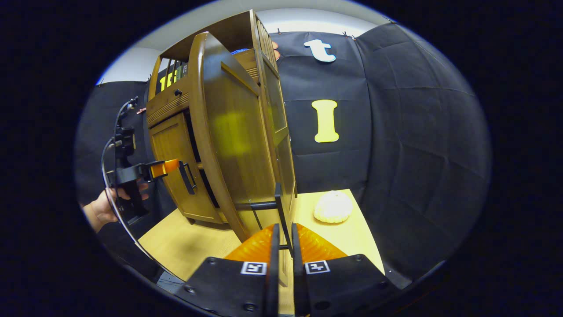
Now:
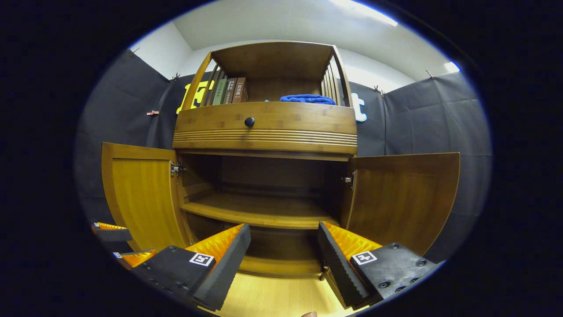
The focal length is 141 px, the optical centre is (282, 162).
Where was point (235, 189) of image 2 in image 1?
hidden
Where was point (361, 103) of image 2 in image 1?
[327, 46]
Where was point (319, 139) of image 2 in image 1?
hidden
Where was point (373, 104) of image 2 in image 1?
[343, 46]
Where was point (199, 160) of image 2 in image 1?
hidden
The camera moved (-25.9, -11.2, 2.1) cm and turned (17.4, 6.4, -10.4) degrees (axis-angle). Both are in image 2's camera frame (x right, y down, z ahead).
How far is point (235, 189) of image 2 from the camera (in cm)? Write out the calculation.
In image 1: hidden, so can't triangulate
Depth ~ 73.0 cm
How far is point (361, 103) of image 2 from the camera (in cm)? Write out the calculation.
In image 1: (327, 46)
Lens distortion: too large to triangulate
Depth ~ 94.4 cm
